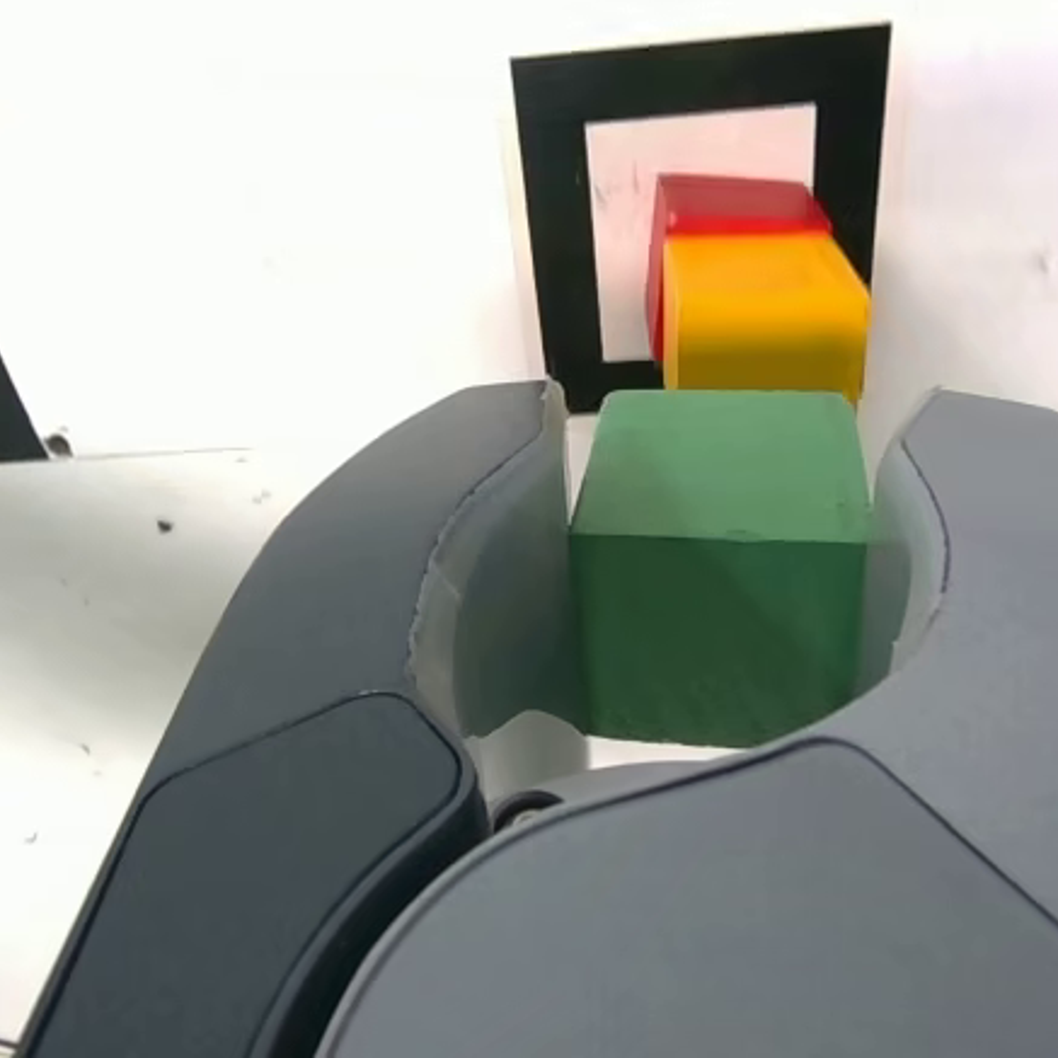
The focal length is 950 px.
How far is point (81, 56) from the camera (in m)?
0.25
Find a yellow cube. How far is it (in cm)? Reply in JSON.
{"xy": [768, 313], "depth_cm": 20.5}
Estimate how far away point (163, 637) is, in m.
0.35
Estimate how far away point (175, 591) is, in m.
0.34
